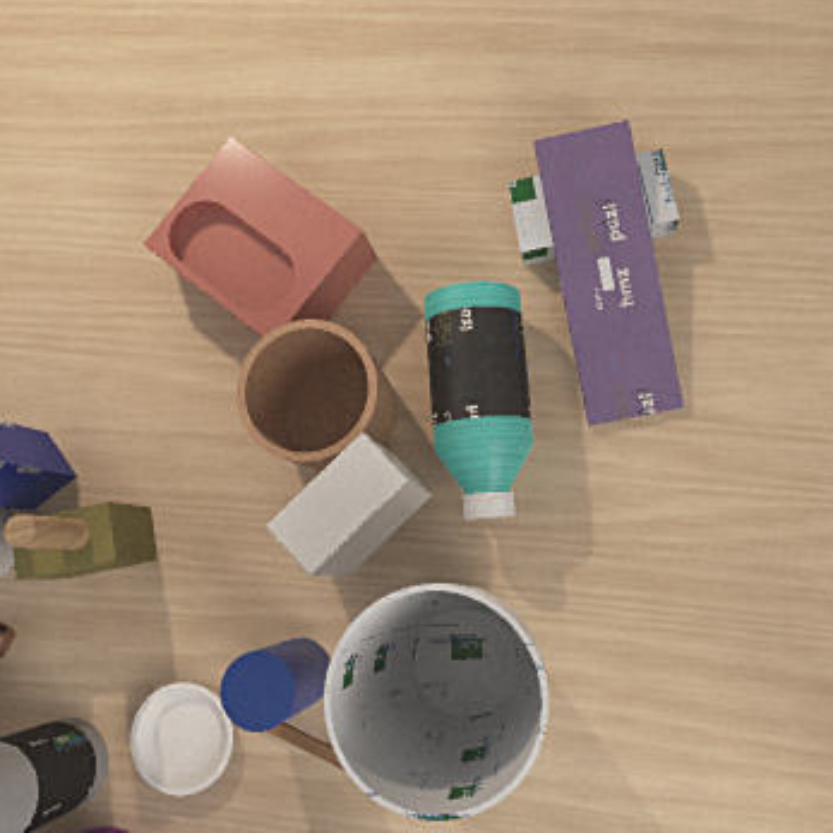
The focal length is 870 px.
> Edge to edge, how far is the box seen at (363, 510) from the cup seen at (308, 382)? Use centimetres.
~0.4 cm
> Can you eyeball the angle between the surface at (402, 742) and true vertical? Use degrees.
~5 deg
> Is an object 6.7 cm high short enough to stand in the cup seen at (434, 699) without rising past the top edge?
yes
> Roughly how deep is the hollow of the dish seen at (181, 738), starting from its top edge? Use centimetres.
~0.8 cm
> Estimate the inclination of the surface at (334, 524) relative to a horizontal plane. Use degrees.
~0 deg
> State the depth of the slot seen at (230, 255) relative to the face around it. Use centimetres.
~1.4 cm
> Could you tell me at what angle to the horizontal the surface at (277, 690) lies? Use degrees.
~0 deg
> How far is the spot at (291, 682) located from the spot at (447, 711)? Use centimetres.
~10.6 cm
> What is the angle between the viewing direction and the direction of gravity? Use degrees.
~13 deg
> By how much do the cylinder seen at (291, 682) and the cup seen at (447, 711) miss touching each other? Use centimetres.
~3.6 cm
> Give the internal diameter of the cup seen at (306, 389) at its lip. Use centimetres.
~7.1 cm
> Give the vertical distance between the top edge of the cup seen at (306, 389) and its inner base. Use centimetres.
~7.2 cm
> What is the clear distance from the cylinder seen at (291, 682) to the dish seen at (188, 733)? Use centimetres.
~2.7 cm
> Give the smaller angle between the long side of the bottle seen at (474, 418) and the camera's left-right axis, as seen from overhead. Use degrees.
~86 deg
